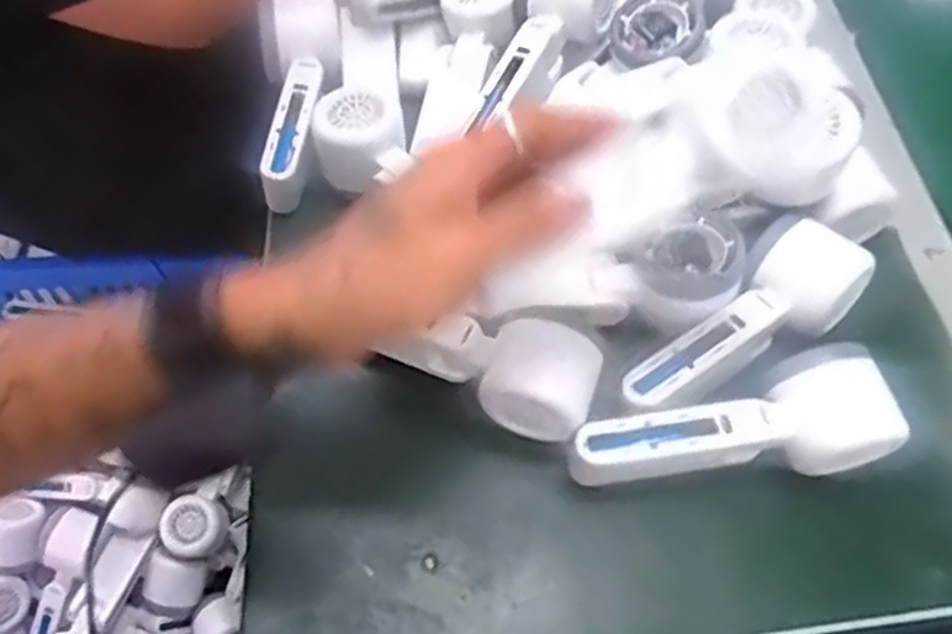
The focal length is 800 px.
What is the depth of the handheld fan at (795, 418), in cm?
41.4
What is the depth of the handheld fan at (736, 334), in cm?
43.9
